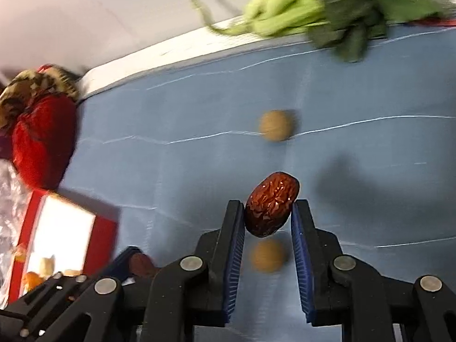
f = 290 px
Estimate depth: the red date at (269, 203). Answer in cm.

12.1 cm

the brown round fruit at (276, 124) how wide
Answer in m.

0.025 m

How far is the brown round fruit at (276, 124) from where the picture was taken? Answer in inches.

7.6 in

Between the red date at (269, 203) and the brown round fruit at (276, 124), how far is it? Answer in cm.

8.2 cm

